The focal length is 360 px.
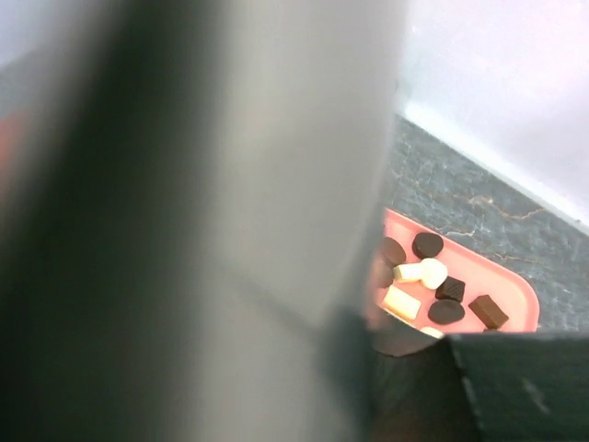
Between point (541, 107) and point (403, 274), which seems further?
point (541, 107)

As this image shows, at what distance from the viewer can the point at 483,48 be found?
422 mm

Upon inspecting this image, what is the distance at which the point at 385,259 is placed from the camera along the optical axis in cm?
38.8

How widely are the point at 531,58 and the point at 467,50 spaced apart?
70 millimetres

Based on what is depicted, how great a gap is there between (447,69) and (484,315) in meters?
0.310

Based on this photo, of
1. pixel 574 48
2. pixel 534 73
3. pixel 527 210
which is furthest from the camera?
pixel 527 210

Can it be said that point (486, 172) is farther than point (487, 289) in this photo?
Yes

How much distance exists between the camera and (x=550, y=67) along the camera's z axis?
39.3cm

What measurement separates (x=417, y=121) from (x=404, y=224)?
0.185 meters

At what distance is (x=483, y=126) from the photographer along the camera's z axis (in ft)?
1.599

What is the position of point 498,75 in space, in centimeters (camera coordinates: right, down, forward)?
(24.9, -17.7, 43.2)

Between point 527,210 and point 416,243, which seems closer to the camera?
point 416,243

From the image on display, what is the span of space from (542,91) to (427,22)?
0.159 metres

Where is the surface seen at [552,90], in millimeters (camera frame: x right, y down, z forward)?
(296, -150, 406)

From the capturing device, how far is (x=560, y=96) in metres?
0.406

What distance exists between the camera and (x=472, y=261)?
1.377 ft

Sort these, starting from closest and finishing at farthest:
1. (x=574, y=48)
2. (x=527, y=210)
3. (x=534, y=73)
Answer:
(x=574, y=48), (x=534, y=73), (x=527, y=210)

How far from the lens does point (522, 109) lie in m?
0.440

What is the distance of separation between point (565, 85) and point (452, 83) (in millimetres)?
125

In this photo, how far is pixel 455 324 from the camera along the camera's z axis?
38.2 centimetres

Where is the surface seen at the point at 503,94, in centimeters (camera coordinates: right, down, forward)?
(26.2, -15.8, 44.2)

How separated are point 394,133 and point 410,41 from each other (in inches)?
4.72

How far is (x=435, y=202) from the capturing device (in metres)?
0.459
